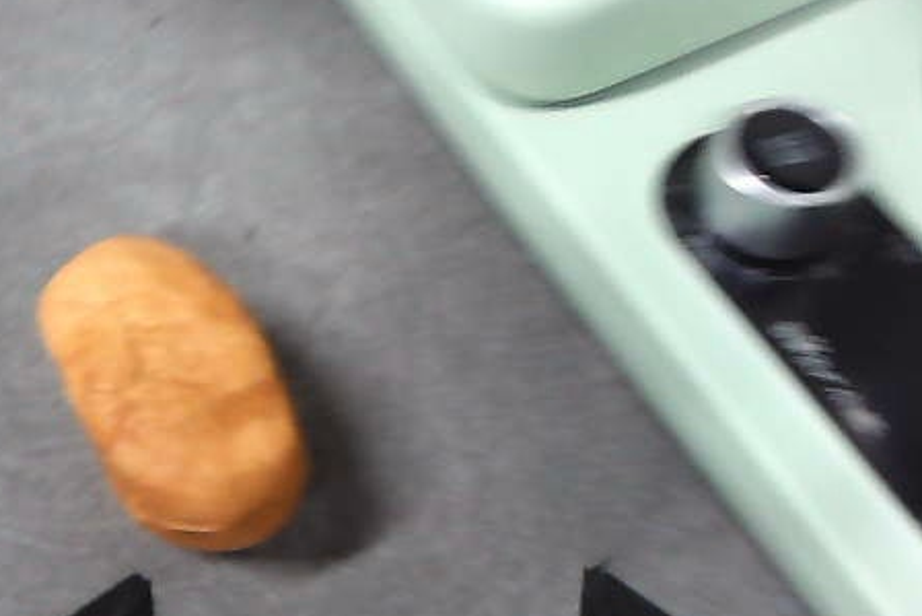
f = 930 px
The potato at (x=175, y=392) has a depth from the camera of 223 millimeters.
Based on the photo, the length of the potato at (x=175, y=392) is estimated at 89 millimeters.
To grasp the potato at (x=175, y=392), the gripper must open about 48 millimeters.
